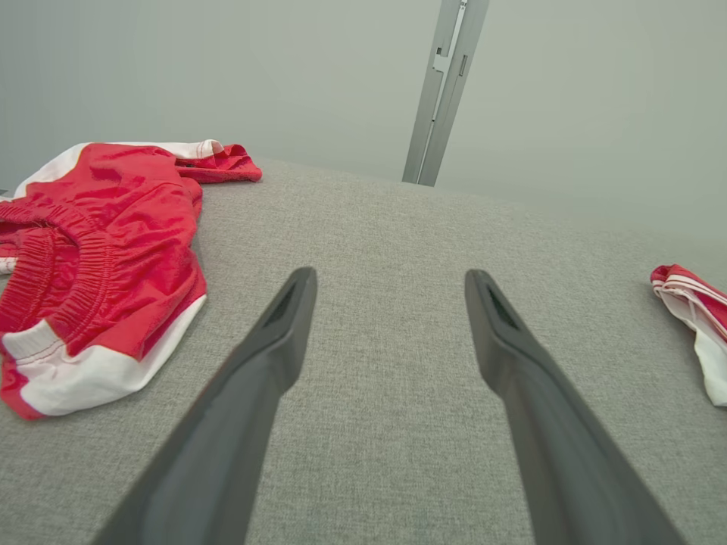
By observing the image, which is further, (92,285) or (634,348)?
(634,348)

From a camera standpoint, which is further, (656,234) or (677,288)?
(656,234)

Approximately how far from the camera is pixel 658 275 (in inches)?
12.71

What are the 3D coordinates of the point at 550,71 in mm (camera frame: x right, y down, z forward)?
(343, -370, 643)

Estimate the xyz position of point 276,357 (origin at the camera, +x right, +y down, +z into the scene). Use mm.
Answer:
(-18, 18, 78)

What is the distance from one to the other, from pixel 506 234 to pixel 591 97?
49.8 centimetres

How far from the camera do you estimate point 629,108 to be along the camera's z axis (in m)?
0.672

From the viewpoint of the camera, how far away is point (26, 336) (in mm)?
175

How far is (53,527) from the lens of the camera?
5.83 inches

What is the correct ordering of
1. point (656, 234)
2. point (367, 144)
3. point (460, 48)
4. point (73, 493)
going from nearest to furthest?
point (73, 493)
point (656, 234)
point (460, 48)
point (367, 144)

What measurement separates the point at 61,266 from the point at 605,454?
0.280 metres

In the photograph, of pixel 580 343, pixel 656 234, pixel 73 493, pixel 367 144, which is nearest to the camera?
pixel 73 493

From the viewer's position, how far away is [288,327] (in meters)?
0.081

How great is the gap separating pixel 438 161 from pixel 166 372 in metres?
0.679

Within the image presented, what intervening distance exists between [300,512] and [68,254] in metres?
0.209

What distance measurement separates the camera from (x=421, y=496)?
0.578 feet

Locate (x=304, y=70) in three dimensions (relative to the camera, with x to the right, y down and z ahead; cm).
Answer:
(-10.9, -37.2, 66.5)

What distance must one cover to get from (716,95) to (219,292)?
3.095 ft

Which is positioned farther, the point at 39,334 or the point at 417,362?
the point at 417,362

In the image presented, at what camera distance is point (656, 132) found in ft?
2.284

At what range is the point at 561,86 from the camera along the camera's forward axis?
65.7 cm

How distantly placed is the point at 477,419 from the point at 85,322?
217 millimetres

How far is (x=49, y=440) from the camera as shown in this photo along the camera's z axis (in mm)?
171
